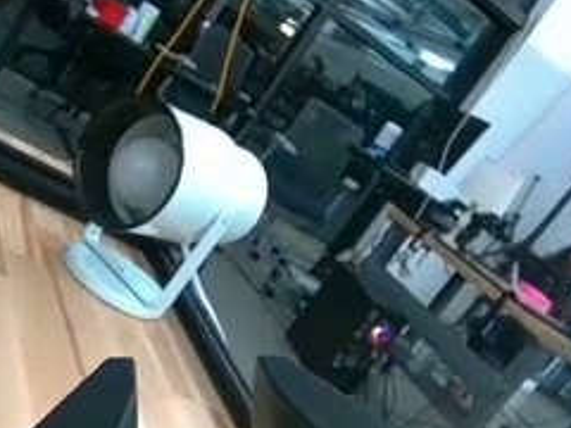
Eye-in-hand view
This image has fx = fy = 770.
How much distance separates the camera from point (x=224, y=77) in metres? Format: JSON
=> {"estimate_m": 4.57}
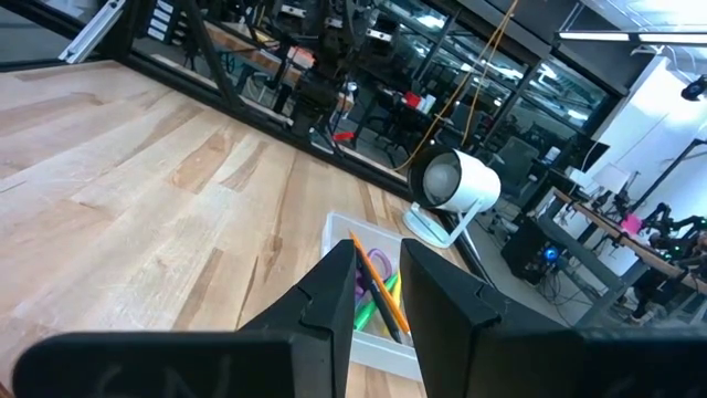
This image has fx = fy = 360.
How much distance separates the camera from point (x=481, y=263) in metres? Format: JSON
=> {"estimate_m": 0.65}
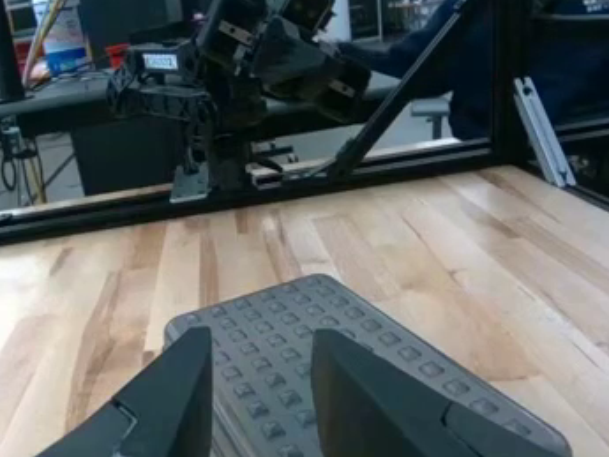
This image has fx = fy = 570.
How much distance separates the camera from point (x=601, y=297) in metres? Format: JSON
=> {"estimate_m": 0.48}
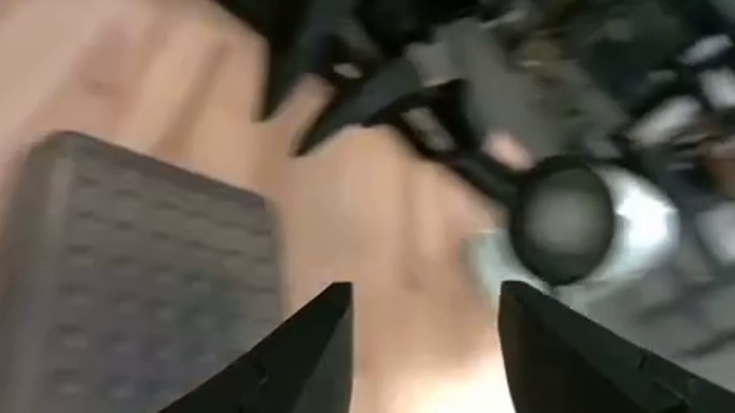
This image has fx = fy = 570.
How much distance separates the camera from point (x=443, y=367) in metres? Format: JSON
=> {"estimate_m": 0.44}
